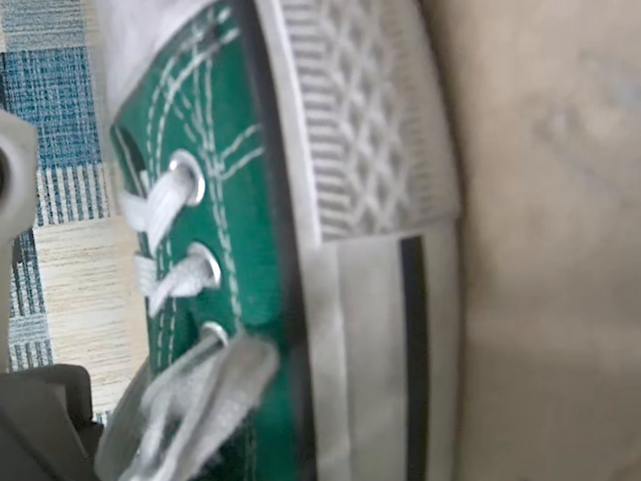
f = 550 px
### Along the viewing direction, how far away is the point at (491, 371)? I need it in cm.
8.9

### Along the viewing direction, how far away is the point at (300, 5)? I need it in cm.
8.3

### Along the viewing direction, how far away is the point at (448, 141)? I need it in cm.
8.9

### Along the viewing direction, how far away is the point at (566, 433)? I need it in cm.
7.9

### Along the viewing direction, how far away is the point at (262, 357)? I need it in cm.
9.1

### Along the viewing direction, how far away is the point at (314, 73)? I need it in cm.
8.3

